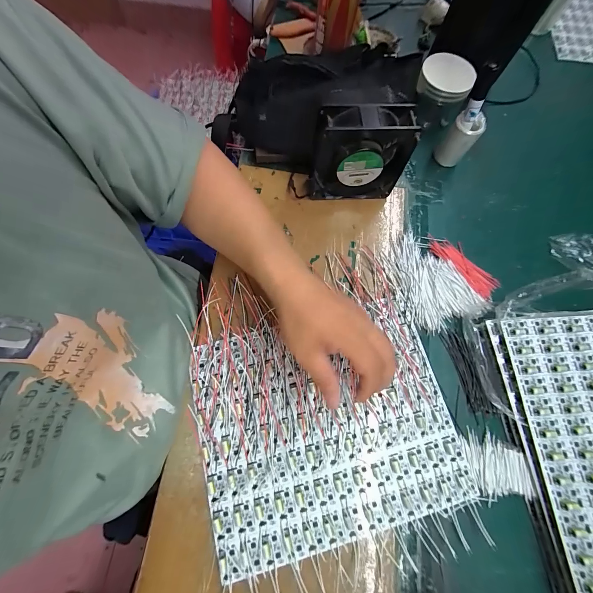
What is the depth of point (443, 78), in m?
0.40
